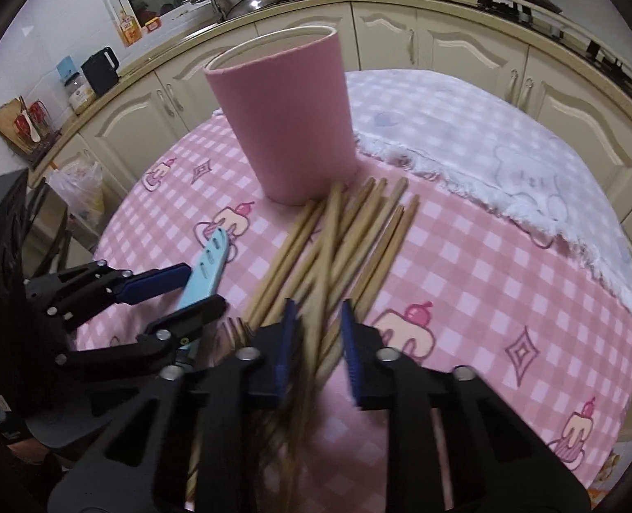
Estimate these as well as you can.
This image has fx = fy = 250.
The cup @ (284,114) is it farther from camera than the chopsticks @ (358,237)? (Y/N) N.
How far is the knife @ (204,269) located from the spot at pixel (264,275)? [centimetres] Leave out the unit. 4.5
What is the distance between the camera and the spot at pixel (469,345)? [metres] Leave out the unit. 0.113
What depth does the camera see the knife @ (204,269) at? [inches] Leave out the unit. 6.5
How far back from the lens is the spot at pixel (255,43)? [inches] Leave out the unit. 5.0
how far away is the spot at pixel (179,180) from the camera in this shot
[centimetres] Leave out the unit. 23.1
